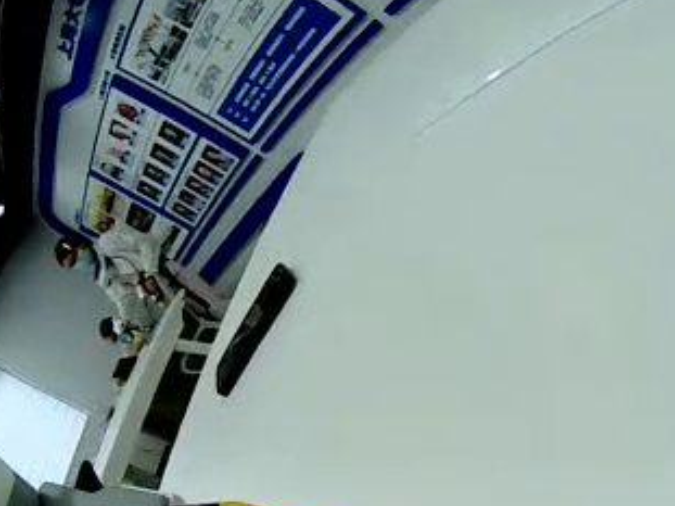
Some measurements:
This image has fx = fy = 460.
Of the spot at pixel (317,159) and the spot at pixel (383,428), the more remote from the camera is the spot at pixel (317,159).
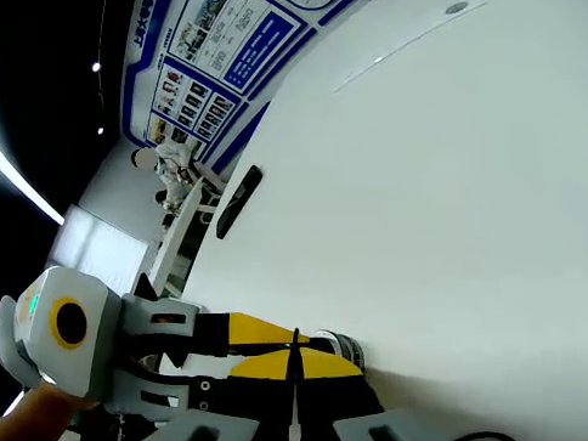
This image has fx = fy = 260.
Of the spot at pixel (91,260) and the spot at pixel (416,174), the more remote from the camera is the spot at pixel (91,260).
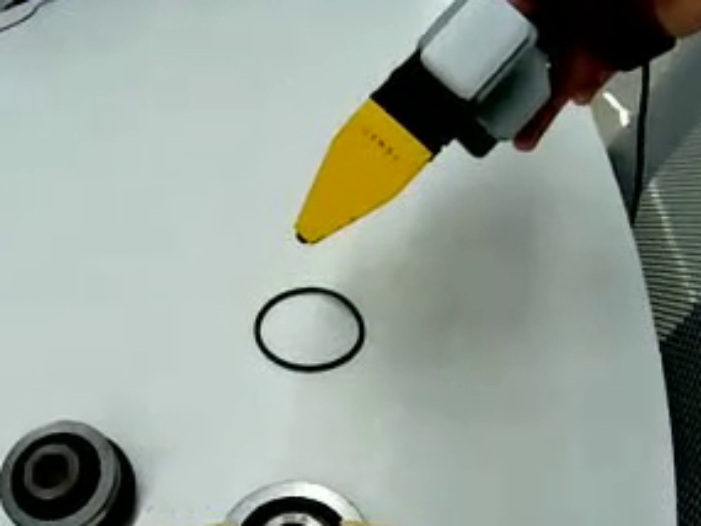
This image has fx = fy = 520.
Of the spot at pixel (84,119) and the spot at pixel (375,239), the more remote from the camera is the spot at pixel (84,119).
